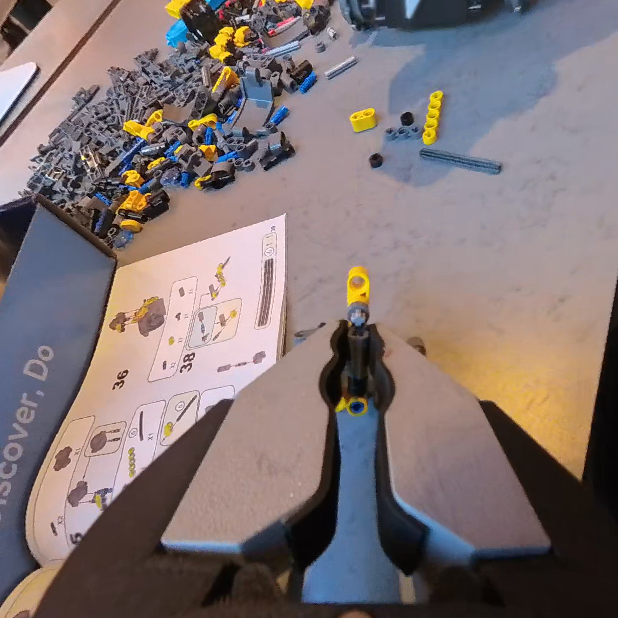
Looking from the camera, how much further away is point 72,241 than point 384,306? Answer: 8.1cm
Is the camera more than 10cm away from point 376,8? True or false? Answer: True
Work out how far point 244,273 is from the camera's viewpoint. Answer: 24.0cm
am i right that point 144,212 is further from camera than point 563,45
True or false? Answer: True
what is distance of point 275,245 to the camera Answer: 24.1cm
